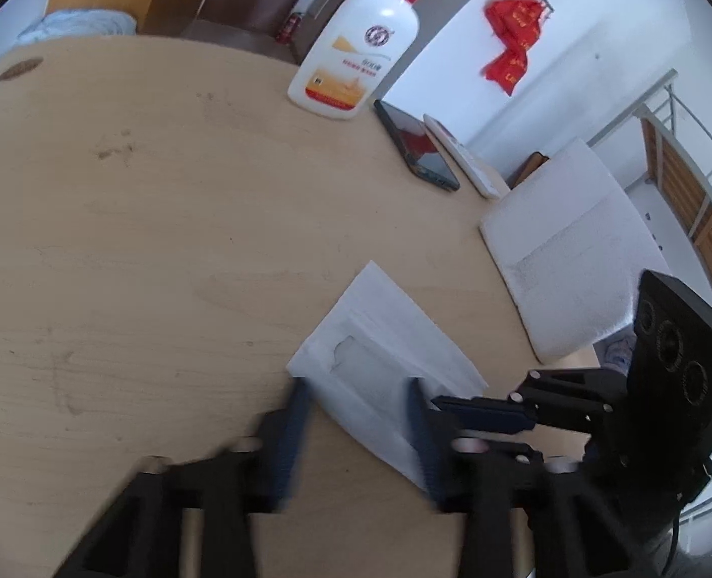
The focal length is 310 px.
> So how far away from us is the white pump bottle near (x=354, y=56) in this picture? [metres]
around 0.224 m
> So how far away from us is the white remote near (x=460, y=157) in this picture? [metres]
around 0.428 m
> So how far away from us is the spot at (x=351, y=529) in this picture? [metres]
around 0.103 m
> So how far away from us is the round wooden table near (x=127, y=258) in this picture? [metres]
around 0.112 m
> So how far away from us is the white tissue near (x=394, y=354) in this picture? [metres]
around 0.164 m
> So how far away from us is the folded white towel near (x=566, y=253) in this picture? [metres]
around 0.243 m
